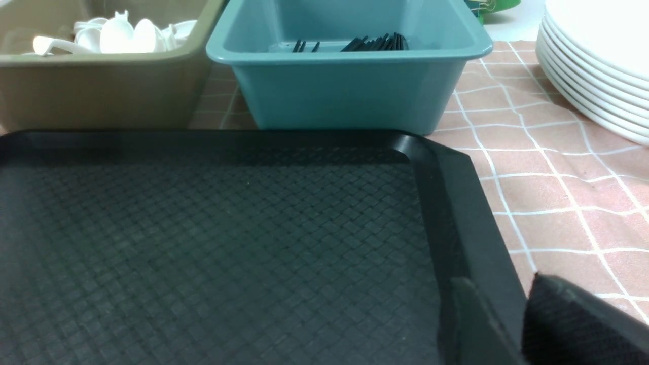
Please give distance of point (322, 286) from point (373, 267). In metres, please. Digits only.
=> 0.036
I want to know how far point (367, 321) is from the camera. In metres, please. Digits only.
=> 0.269
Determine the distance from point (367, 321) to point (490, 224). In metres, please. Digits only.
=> 0.101
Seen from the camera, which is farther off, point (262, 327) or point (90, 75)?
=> point (90, 75)
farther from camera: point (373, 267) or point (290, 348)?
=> point (373, 267)
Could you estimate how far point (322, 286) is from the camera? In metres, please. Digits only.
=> 0.290
